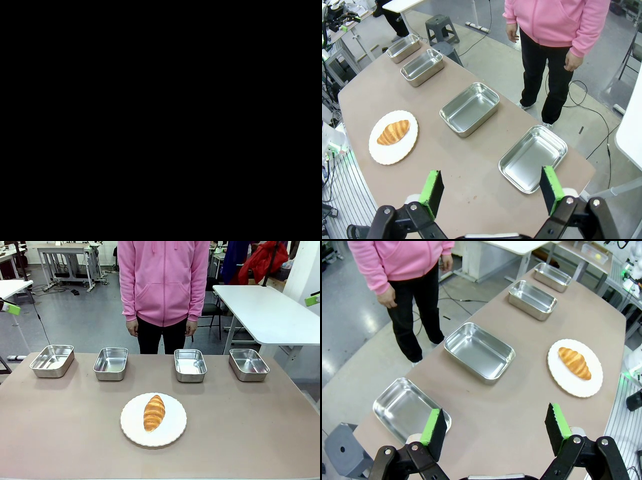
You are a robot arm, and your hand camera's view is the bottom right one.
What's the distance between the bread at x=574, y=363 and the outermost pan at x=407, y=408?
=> roughly 20.6 inches
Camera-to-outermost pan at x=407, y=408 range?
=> roughly 17.7 inches
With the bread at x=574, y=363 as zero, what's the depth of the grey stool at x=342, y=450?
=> roughly 7.0 inches
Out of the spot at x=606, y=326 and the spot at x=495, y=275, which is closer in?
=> the spot at x=606, y=326
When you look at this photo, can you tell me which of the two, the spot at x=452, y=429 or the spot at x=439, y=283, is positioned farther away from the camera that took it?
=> the spot at x=439, y=283
